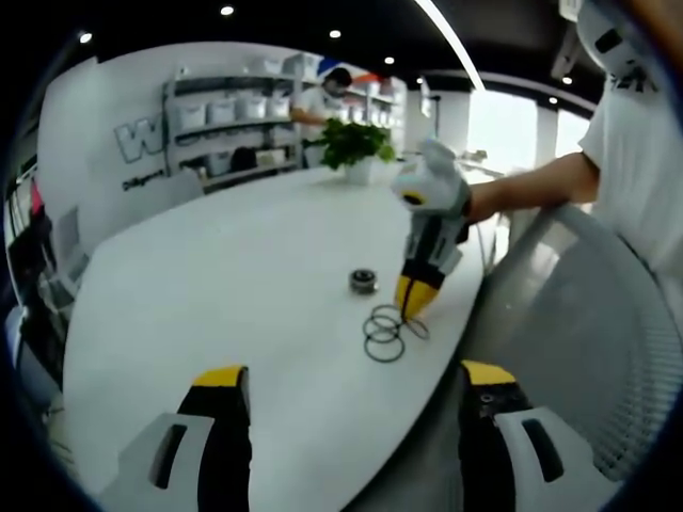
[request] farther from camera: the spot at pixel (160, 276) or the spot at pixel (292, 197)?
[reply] The spot at pixel (292, 197)
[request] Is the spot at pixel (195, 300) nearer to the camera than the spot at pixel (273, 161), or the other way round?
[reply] The spot at pixel (195, 300)
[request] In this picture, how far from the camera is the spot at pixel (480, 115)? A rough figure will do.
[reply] 3.5 m
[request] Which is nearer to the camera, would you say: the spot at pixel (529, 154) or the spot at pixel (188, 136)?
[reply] The spot at pixel (188, 136)
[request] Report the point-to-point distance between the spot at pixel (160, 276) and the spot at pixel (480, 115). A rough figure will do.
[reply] 5.6 m
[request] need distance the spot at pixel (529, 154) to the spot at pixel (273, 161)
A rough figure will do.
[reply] 4.8 m
